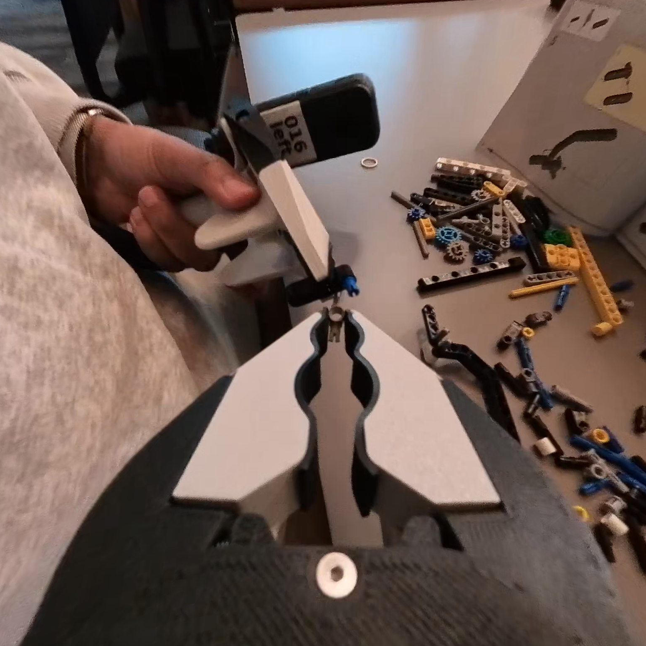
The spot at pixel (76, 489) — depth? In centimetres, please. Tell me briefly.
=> Measured from the camera, the spot at pixel (76, 489) is 13.6 cm away.
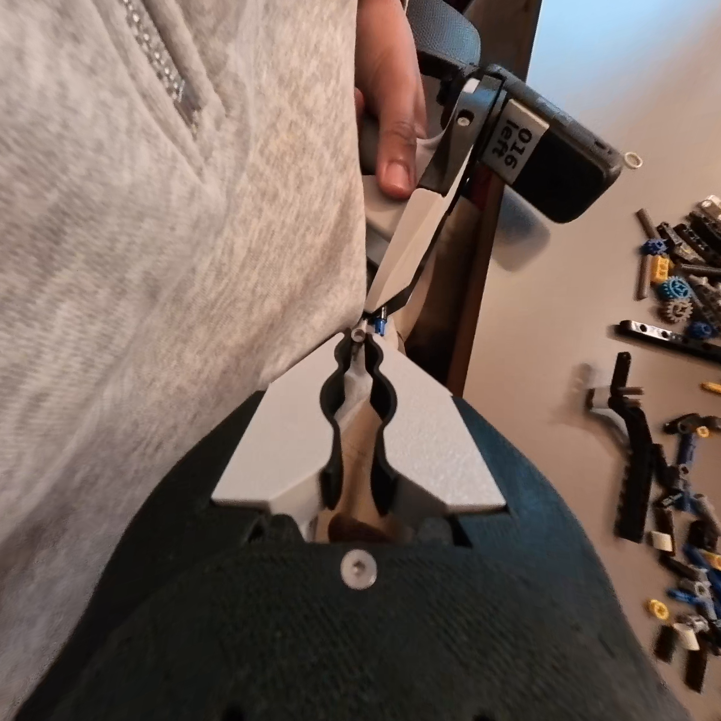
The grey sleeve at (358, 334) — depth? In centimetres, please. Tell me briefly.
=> Measured from the camera, the grey sleeve at (358, 334) is 14.3 cm away.
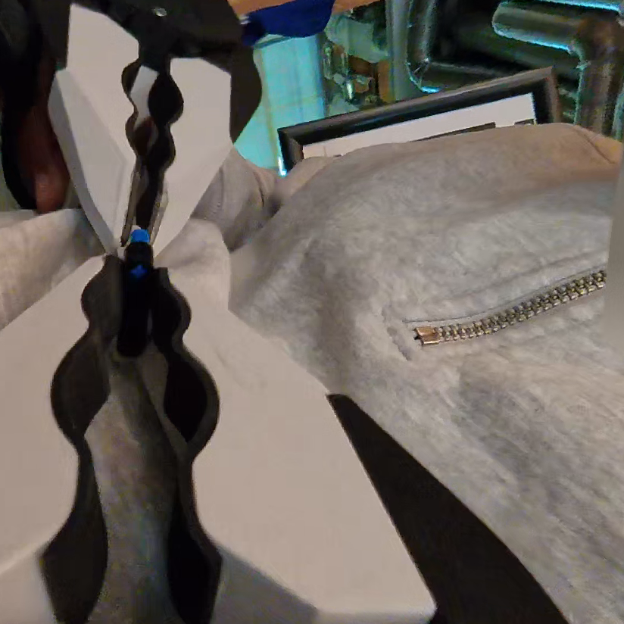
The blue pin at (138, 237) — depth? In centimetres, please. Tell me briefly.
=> Measured from the camera, the blue pin at (138, 237) is 15.7 cm away.
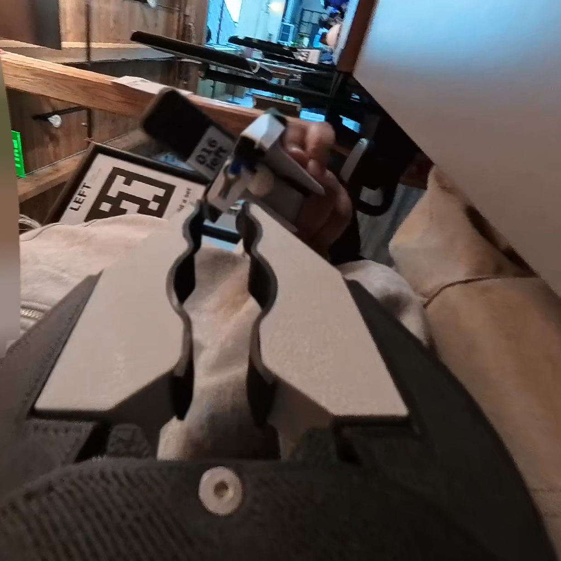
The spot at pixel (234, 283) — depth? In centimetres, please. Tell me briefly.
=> Measured from the camera, the spot at pixel (234, 283) is 24.7 cm away.
